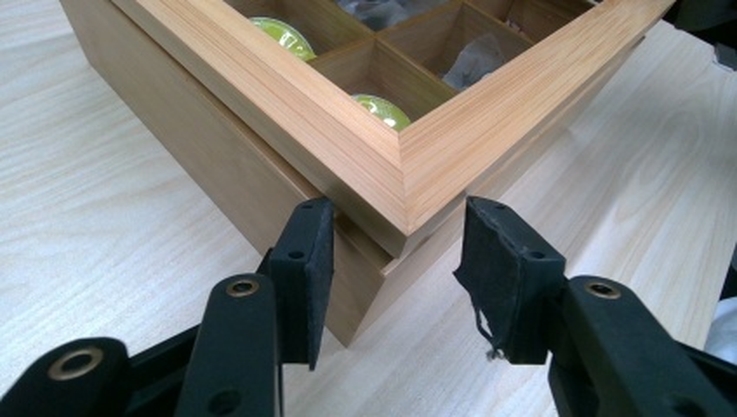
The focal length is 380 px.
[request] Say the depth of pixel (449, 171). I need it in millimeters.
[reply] I'd say 87 mm.
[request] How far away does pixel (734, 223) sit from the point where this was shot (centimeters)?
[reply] The camera is 25 cm from pixel (734, 223).
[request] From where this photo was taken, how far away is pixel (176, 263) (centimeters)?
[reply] About 17 cm.
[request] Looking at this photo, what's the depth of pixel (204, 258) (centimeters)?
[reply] 17 cm.
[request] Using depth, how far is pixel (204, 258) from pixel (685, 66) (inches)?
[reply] Close to 18 in.
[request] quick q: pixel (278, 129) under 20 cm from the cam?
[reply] yep
